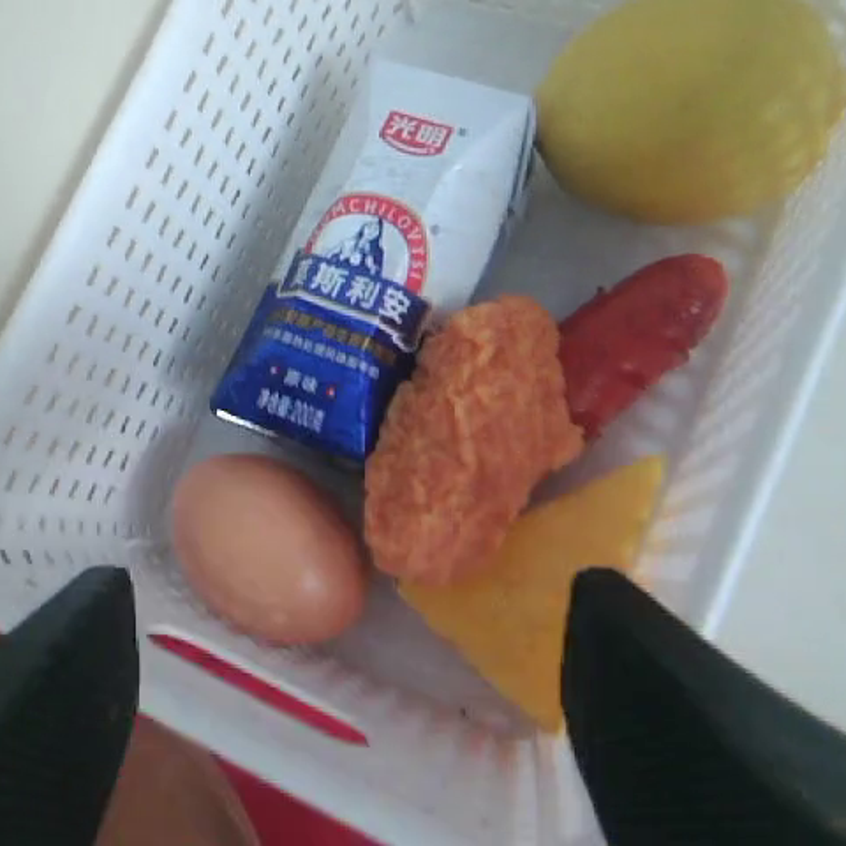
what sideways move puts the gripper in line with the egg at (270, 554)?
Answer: I'd say 0.019 m left.
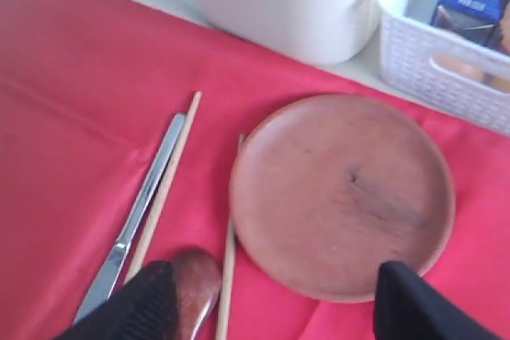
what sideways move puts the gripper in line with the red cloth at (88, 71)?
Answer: I'd say 0.151 m left.
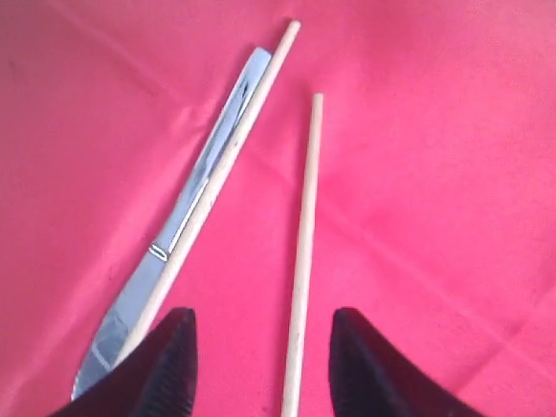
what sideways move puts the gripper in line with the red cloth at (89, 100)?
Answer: I'd say 0.089 m left.
